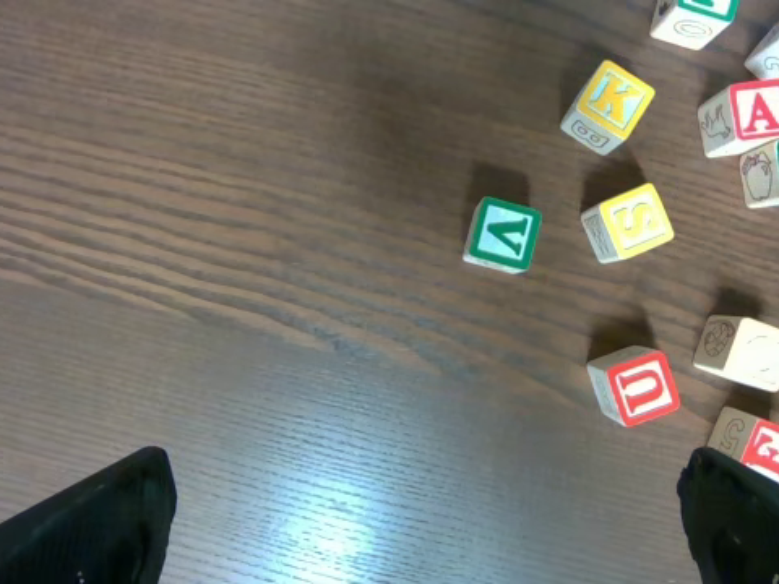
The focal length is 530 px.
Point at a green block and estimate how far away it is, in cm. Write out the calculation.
Pixel: (503, 232)
Edge pixels: (494, 269), (511, 203)
Span in pixels = sqrt((511 - 494)**2 + (269 - 203)**2) = 68 px
Physical span ~ 3.3 cm
Distance = focal length * physical span / span in pixels = 530 * 3.3 / 68 = 25.7 cm
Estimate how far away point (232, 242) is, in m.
0.285
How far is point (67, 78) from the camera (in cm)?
28.6
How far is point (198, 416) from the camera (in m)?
0.283
